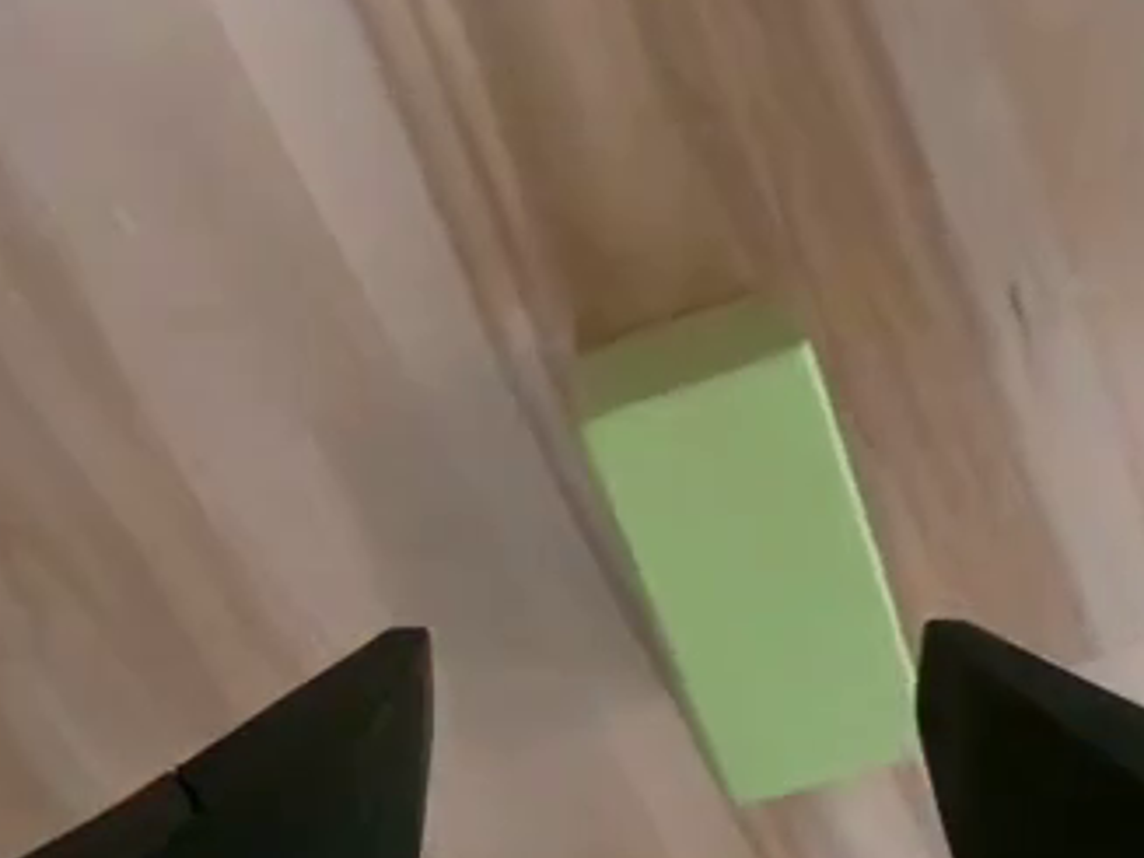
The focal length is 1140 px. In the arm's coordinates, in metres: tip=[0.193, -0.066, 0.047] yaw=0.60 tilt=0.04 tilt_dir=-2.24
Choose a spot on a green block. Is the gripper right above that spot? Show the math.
Green block: at (753, 558)
Where the gripper would land: (676, 525)
Error right in the picture ≈ 0.009 m
Error up in the picture ≈ -0.004 m
Picture right, in the arm's axes = (cos(yaw), sin(yaw)) = (cos(0.60), sin(0.60)) = (0.825, 0.565)
Picture up, in the arm's axes = (-sin(yaw), cos(yaw)) = (-0.565, 0.825)
Move = error right · picture right + error up · picture up = 0.009 · (0.825, 0.565) + (-0.004) · (-0.565, 0.825) = (0.010, 0.002) m
Goal = tip + move = (0.193, -0.066) + (0.010, 0.002) = (0.203, -0.064) m
Distance to move = √(0.010² + 0.002²) = 0.010 m
Lined up (within 0.02 m)? 0.010 < 0.02, so yes
